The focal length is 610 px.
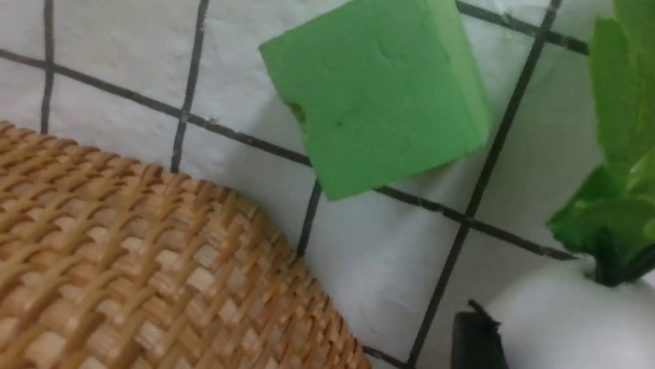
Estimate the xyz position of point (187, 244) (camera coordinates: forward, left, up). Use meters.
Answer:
(0.132, 0.030, -0.013)

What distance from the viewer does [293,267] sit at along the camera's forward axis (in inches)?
6.26

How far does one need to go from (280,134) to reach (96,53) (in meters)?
0.052

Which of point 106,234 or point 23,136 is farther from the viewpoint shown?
point 23,136

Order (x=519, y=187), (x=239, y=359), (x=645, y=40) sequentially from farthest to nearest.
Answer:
(x=519, y=187) → (x=239, y=359) → (x=645, y=40)

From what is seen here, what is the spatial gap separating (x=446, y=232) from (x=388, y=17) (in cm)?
6.5

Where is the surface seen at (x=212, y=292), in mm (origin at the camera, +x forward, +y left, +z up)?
(125, 23, -22)

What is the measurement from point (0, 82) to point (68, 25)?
27mm

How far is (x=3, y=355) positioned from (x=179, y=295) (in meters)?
0.034

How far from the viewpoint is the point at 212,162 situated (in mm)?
166

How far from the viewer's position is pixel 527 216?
0.149m

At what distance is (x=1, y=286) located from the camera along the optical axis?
10.3 cm

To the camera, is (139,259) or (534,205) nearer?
(139,259)

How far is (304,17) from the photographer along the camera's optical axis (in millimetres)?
150

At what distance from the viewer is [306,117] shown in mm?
120

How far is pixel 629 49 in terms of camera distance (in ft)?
0.323

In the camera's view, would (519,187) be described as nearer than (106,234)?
No

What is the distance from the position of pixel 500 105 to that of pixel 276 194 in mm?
62

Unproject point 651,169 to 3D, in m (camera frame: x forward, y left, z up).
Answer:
(0.100, -0.054, 0.003)

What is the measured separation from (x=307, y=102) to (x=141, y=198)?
0.051 metres

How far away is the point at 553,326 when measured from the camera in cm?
10.0

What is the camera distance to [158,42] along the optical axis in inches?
6.31

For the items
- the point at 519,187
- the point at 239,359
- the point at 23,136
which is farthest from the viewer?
the point at 23,136
